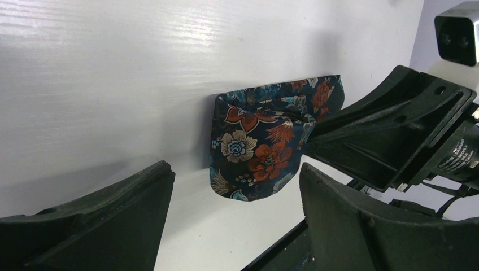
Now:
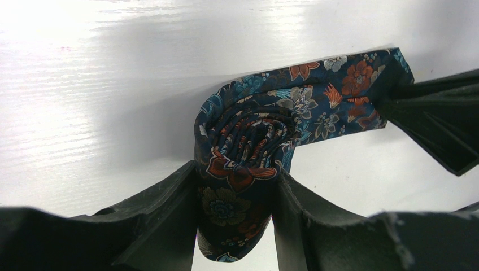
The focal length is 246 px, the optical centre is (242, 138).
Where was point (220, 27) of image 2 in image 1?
out of view
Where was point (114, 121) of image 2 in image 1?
[115, 47]
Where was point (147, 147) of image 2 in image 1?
[147, 88]
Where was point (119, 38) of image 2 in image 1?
out of view
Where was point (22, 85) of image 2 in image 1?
out of view
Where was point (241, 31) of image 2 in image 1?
out of view
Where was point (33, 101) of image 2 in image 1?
out of view
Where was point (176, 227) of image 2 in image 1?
on the gripper
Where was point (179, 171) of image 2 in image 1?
on the gripper
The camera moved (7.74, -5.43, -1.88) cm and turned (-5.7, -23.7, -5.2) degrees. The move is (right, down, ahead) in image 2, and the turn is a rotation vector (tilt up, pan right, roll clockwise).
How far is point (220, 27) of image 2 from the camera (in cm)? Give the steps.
In image 1: out of view, so can't triangulate
Depth by eye ≈ 16.2 cm
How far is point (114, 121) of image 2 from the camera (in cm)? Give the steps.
In image 1: (115, 47)
Lens distortion: small
With the camera's turn undone = (115, 47) rotated by (5.7, 23.7, 5.2) degrees = (233, 23)
Shift in x = 233 − 114 = 119 px
Pixels from centre = 233 − 242 = -9 px
Depth = (focal length × move right − pixels from centre × move ahead) ÷ shift = (246 × 7.74 − (-9) × (-1.88)) ÷ 119 = (1904.04 − 16.92) ÷ 119 = 1887.12 ÷ 119 = 15.9 cm
